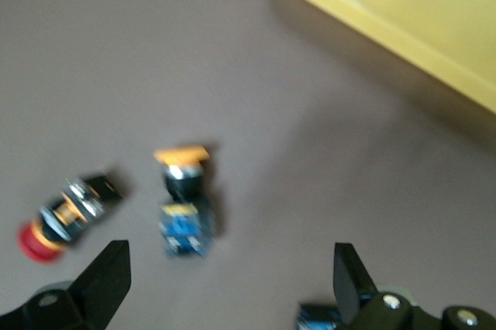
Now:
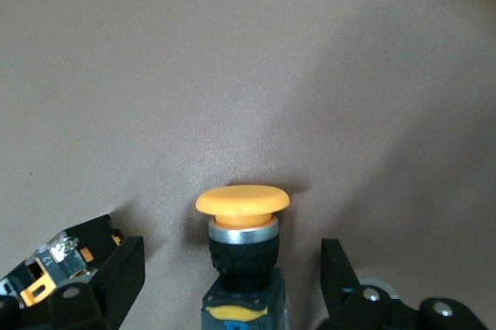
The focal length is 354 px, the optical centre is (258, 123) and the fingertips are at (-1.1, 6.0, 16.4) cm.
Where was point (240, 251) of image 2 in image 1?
[181, 181]
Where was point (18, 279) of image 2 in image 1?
[50, 205]
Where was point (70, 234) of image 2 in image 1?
[81, 178]
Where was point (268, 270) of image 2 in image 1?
[198, 192]
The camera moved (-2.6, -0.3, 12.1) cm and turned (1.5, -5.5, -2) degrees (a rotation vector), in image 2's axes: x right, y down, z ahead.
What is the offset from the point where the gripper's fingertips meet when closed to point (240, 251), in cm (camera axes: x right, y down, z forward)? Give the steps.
Same point in image 1: (181, 181)
Lens distortion: small
Corrected for the turn = (181, 181) rotated by (-1.5, 5.5, 2) degrees = (214, 187)
Shift in y = 187 - 251 = -64 px
Pixels from centre = 187 - 123 = 64 px
Depth = (focal length * move down - pixels from centre * move ahead) / shift = (354 * (-0.3) - 64 * 12.1) / (-64) = (-106.2 - 774.4) / (-64) = -880.6 / (-64) = 13.8 cm
Right of the camera = (x - centre x) * depth / focal length = (240 - 258) * 13.8 / 354 = -0.7 cm
Down from the camera = (y - centre y) * depth / focal length = (251 - 123) * 13.8 / 354 = 5.0 cm
From the fingertips = (right, down, depth) - fingertips = (-0.7, 5.0, 13.8) - (-1.1, 6.0, 16.4) = (0.4, -1.0, -2.6) cm
Would closing now pinch that exact spot? maybe
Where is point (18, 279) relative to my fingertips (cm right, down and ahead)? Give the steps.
Same point in image 1: (50, 205)
Lens distortion: small
Corrected for the turn = (50, 205) rotated by (-1.5, 5.5, 2) degrees = (90, 204)
Shift in y = 204 - 279 = -75 px
Pixels from centre = 204 - 123 = 81 px
Depth = (focal length * move down - pixels from centre * move ahead) / shift = (354 * (-0.3) - 81 * 12.1) / (-75) = (-106.2 - 980.1) / (-75) = -1086.3 / (-75) = 14.5 cm
Right of the camera ~ -10.0 cm
Down from the camera ~ 6.5 cm
From the fingertips = (right, down, depth) - fingertips = (-10.0, 6.5, 14.5) - (-1.1, 6.0, 16.4) = (-8.9, 0.5, -1.9) cm
Would closing now pinch that exact spot? no
